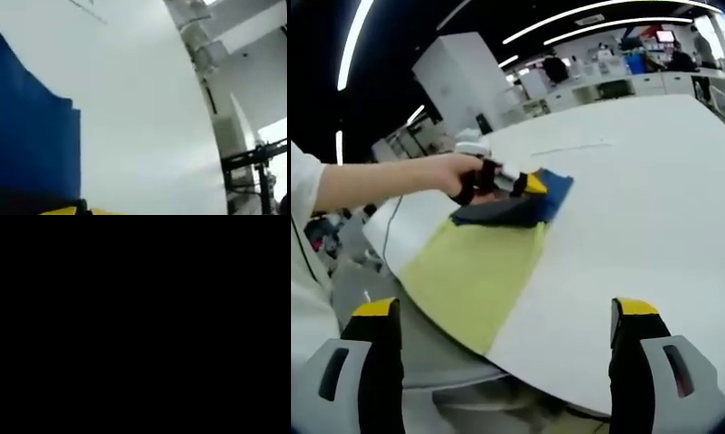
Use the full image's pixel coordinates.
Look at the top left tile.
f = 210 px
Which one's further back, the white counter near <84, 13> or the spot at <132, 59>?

spot at <132, 59>

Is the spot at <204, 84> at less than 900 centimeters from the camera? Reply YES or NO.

YES

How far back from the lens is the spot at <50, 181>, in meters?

0.134

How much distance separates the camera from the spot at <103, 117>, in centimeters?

21.7

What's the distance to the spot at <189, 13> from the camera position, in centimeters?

212.0

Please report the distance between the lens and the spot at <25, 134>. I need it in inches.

5.2

